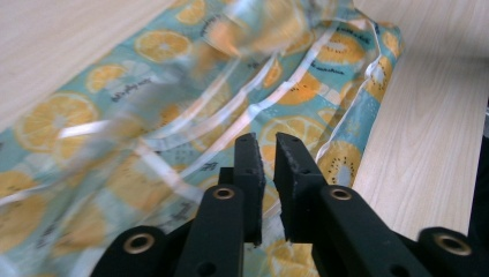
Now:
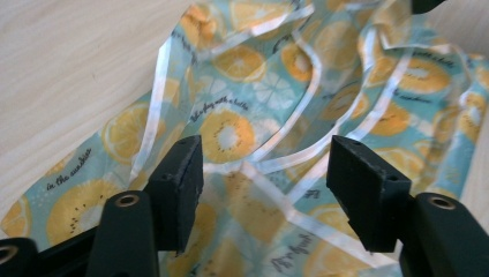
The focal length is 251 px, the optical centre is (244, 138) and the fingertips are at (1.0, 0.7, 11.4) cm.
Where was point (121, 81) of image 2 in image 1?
[42, 76]
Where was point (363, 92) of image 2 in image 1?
[278, 61]
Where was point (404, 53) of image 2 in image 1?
[329, 28]
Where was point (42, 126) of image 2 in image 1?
out of view
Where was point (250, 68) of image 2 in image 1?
[176, 51]
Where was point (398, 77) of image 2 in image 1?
[317, 49]
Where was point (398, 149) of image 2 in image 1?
[301, 117]
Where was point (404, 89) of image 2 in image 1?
[321, 61]
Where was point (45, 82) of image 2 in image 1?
out of view
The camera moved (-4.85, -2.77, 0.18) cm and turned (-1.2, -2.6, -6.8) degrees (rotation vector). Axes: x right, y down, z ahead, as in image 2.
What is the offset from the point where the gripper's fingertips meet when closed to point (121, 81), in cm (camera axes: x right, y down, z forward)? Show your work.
Match in image 1: (42, 76)
Lens distortion: small
Without the rotation = (42, 76) rotated by (1.2, 2.6, 6.8) degrees = (68, 50)
Parallax in x = 68 − 121 = -53 px
Pixels from centre = 68 − 244 = -176 px
Depth = (focal length × move right − pixels from centre × move ahead) ÷ parallax = (251 × (-4.85) − (-176) × 0.18) ÷ (-53) = (-1217.35 − (-31.68)) ÷ (-53) = -1185.67 ÷ (-53) = 22.4 cm
Right of the camera = (x − centre x) × depth ÷ focal length = (121 − 244) × 22.4 ÷ 251 = -11.0 cm
Down from the camera = (y − centre y) × depth ÷ focal length = (81 − 138) × 22.4 ÷ 251 = -5.1 cm
Offset = (right, down, depth) − fingertips = (-11.0, -5.1, 22.4) − (1.0, 0.7, 11.4) = (-12.0, -5.8, 11.0) cm
Between the fingers? no
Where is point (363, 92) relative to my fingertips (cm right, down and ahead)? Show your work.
Match in image 1: (278, 61)
Lens distortion: small
Without the rotation = (278, 61) rotated by (1.2, 2.6, 6.8) degrees = (299, 60)
Parallax in x = 299 − 363 = -64 px
Pixels from centre = 299 − 244 = 55 px
Depth = (focal length × move right − pixels from centre × move ahead) ÷ parallax = (251 × (-4.85) − 55 × 0.18) ÷ (-64) = (-1217.35 − 9.9) ÷ (-64) = -1227.25 ÷ (-64) = 19.2 cm
Right of the camera = (x − centre x) × depth ÷ focal length = (363 − 244) × 19.2 ÷ 251 = 9.1 cm
Down from the camera = (y − centre y) × depth ÷ focal length = (92 − 138) × 19.2 ÷ 251 = -3.5 cm
Offset = (right, down, depth) − fingertips = (9.1, -3.5, 19.2) − (1.0, 0.7, 11.4) = (8.1, -4.2, 7.8) cm
Between the fingers? no
